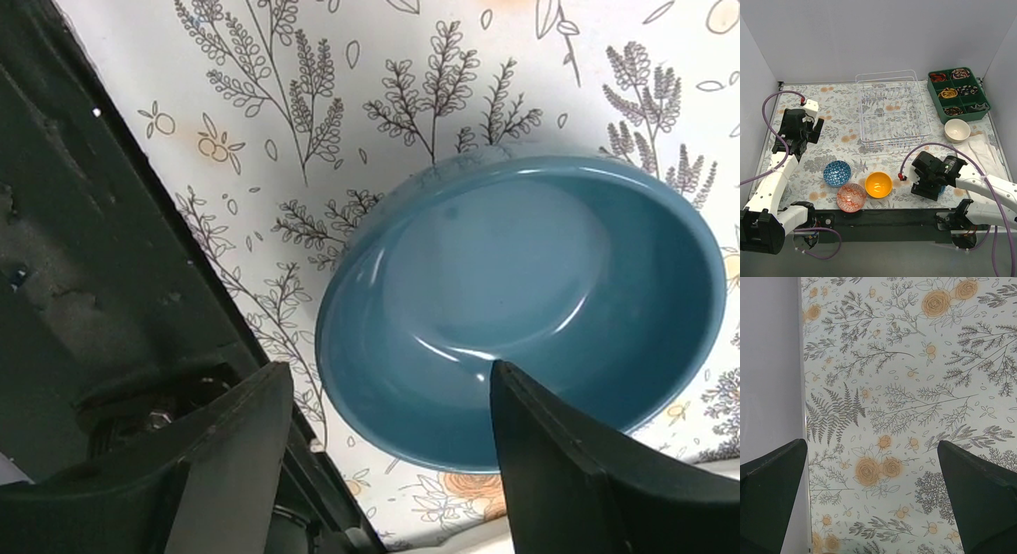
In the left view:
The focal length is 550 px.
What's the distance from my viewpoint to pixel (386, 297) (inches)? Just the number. 7.3
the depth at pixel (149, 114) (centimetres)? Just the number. 16.1
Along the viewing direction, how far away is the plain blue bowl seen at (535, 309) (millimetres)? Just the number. 195
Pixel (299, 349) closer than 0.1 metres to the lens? no
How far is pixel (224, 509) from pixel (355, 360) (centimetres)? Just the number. 8.7
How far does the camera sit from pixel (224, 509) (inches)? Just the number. 3.6
